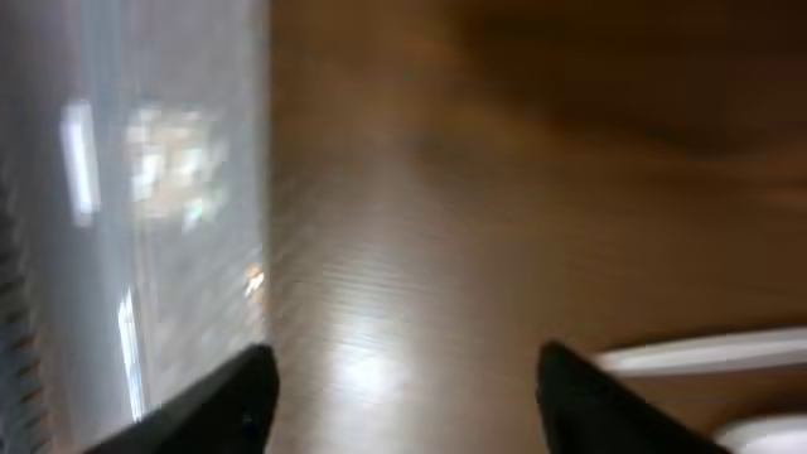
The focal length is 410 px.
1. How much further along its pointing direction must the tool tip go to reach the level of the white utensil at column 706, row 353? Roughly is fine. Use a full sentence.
The remaining forward travel before the fingers are even with the white utensil at column 706, row 353 is 0.06 m.
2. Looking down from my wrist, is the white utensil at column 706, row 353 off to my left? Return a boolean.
false
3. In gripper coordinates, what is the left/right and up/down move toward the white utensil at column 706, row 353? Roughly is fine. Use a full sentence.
To center the white utensil at column 706, row 353 on the tool axis, the gripper moves 0.13 m to the right and 0.05 m down.
